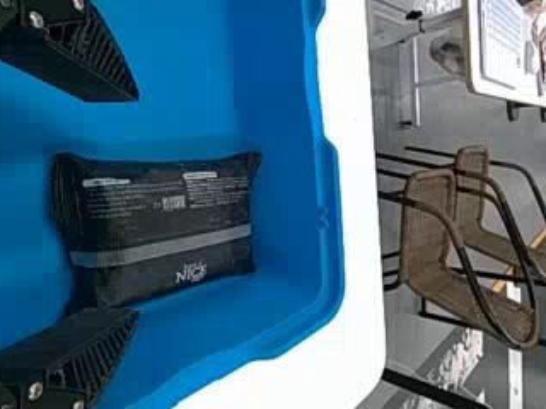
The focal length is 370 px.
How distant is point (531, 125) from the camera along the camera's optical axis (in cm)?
427.0

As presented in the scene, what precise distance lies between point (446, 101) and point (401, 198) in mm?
1687

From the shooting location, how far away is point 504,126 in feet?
11.448

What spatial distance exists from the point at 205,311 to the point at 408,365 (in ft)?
7.648

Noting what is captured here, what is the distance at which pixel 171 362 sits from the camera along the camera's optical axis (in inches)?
7.38

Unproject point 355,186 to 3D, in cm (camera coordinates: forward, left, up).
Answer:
(40.9, -9.1, 2.0)

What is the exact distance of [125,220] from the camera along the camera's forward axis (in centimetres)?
19.2

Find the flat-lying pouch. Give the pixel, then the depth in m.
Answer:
[162, 225], 0.207 m

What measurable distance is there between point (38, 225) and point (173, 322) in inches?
3.60

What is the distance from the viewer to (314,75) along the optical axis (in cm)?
24.7

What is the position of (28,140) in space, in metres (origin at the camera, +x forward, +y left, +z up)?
(0.184, 0.123, 0.032)

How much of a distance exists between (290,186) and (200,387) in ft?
0.456

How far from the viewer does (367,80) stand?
1.379ft

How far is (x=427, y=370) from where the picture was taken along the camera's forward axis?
2.359 meters

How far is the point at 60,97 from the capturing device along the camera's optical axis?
194mm

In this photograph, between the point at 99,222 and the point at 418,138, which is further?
the point at 418,138

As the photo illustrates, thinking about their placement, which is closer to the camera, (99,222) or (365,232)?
(99,222)
